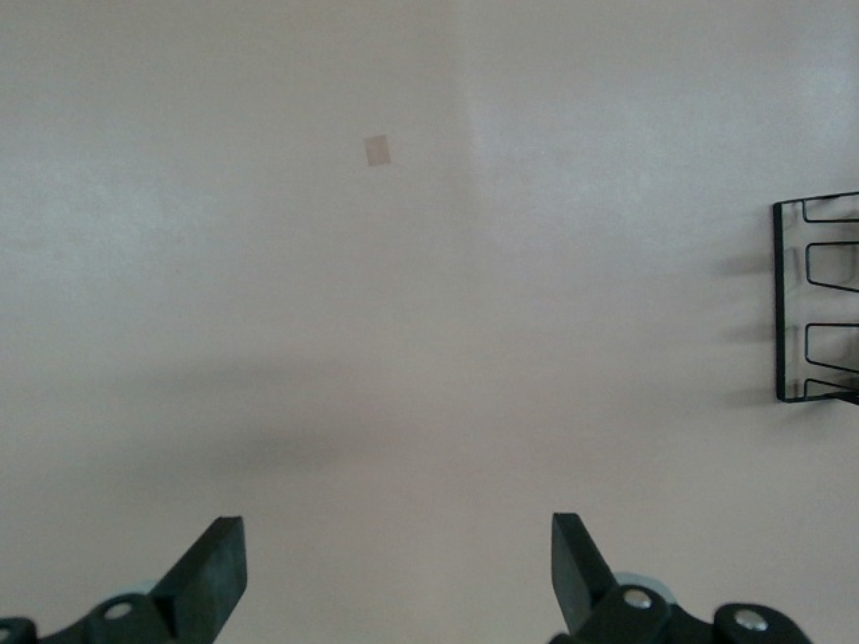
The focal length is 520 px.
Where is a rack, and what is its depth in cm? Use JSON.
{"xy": [815, 227], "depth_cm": 57.0}
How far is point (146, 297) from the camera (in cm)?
57.0
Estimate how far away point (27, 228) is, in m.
0.557
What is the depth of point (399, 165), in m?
0.555
